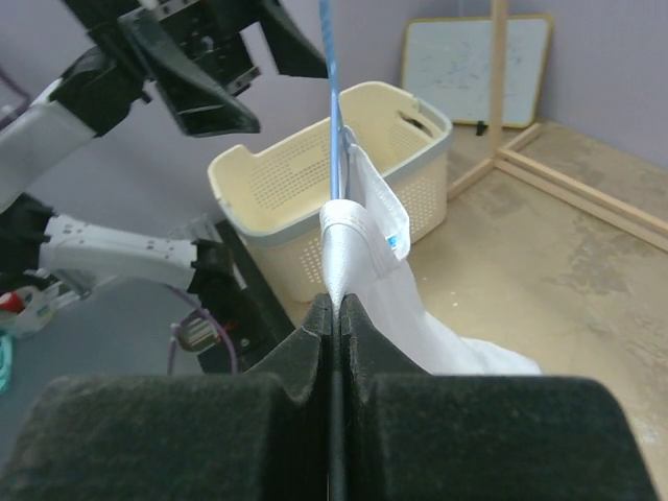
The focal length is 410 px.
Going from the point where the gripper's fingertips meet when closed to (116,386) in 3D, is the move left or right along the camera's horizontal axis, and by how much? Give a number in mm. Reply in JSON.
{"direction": "left", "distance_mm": 18}

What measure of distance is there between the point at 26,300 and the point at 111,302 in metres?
0.153

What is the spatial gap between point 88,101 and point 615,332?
0.705 meters

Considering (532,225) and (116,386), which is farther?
(532,225)

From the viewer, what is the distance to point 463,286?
670 mm

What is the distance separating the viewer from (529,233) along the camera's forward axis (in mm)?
708

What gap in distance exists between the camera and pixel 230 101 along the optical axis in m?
0.316

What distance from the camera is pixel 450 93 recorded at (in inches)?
36.27

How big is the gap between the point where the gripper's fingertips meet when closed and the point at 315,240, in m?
0.460

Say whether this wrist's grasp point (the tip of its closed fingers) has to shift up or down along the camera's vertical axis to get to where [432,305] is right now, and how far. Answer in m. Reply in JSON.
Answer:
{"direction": "down", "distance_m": 0.064}

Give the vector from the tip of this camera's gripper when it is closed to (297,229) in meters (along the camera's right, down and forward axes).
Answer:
(-0.059, -0.053, 0.423)

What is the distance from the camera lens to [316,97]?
90.3 centimetres

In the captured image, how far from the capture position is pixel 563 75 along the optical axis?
82.1cm

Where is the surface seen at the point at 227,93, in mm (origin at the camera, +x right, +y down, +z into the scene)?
(-89, -127, 317)

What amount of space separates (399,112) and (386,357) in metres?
0.739

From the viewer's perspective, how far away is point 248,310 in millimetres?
716

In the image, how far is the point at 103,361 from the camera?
733 millimetres

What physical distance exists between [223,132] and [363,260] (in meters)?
0.234

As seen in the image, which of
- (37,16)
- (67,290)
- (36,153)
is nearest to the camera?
(36,153)

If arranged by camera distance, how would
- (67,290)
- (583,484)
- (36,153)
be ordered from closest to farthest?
(583,484) → (36,153) → (67,290)

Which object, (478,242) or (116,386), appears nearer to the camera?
(116,386)

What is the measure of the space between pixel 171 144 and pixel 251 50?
9.31 inches

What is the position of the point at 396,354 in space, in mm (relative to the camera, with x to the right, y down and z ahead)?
(12, 21, 89)

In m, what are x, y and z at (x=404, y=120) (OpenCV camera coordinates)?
(0.118, -0.253, 0.764)

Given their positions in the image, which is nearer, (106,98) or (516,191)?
(106,98)

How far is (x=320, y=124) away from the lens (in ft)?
2.590

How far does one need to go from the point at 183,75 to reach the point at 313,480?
32.3 cm
